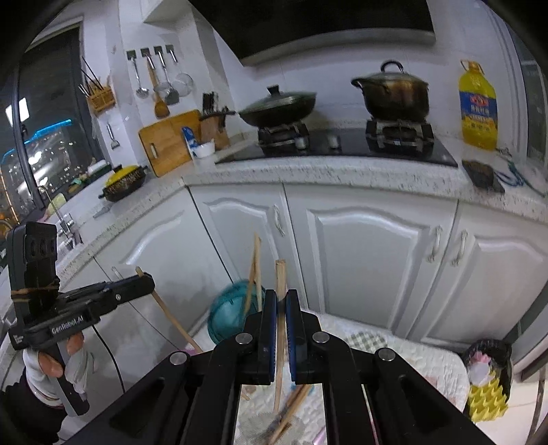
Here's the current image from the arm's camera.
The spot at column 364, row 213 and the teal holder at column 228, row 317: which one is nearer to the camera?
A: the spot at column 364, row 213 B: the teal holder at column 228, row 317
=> B
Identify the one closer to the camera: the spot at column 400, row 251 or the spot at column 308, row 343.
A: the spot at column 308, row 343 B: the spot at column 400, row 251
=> A
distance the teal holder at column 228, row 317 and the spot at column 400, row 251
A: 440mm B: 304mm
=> A
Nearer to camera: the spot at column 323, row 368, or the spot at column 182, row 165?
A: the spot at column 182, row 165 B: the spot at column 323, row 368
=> B
